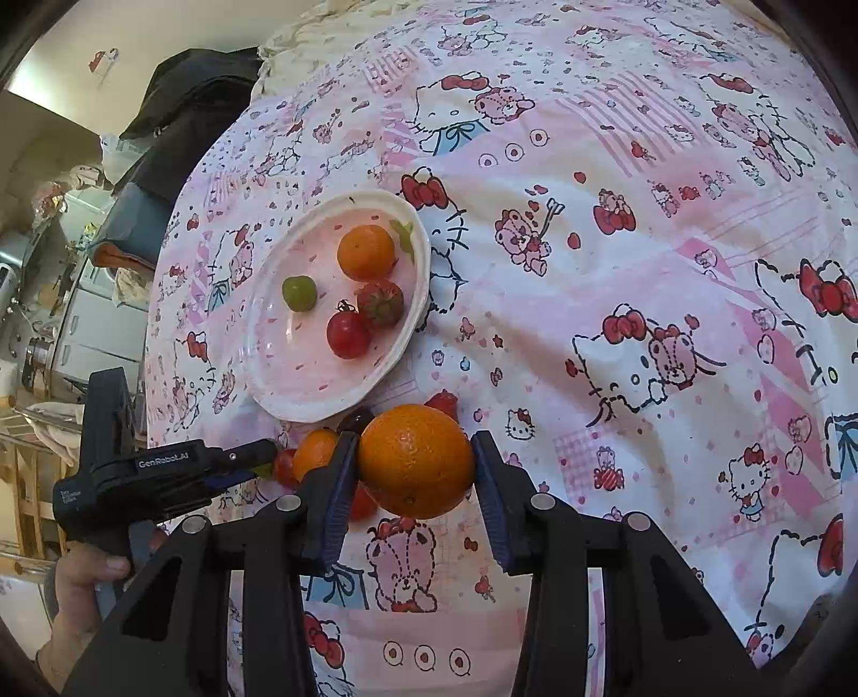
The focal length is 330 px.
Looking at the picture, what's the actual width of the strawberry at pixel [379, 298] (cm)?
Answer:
3.1 centimetres.
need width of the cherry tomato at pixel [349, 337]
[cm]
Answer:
3.0 centimetres.
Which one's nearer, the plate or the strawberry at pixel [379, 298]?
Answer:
The strawberry.
